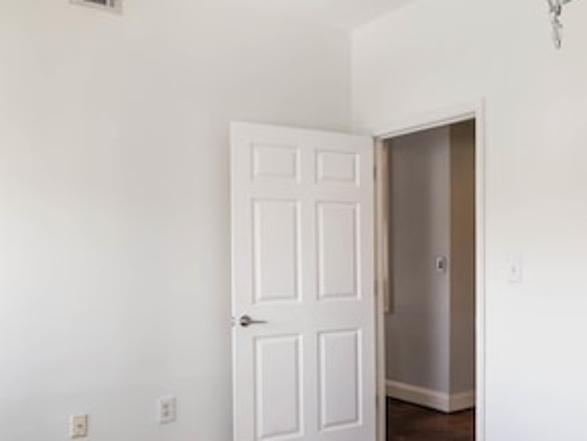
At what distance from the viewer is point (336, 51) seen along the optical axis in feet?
13.9

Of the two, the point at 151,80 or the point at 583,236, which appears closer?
the point at 583,236

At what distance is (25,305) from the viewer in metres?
3.21

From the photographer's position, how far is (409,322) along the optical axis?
17.6ft

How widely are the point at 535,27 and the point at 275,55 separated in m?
1.59

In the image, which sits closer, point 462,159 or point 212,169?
point 212,169

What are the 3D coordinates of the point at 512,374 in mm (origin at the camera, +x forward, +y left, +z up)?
(2993, -1078, -757)

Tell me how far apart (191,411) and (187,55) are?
193 centimetres

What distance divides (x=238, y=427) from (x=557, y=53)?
2.50m

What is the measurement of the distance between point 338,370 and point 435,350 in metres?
1.52

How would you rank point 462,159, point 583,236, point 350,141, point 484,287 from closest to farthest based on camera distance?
point 583,236
point 484,287
point 350,141
point 462,159

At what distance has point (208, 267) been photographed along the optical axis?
145 inches

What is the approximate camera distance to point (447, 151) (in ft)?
16.9

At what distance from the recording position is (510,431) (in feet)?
9.80

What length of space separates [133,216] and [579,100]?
88.6 inches

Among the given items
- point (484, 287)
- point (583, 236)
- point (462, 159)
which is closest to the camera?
point (583, 236)

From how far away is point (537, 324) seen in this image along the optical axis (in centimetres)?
288

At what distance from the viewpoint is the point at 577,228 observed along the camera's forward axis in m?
2.71

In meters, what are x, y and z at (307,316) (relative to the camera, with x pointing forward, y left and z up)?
(3.78, -0.09, -0.57)

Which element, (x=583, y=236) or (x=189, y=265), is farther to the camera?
(x=189, y=265)

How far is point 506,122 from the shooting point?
122 inches

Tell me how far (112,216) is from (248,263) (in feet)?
2.39

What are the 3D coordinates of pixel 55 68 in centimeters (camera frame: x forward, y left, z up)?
(337, 110, 70)
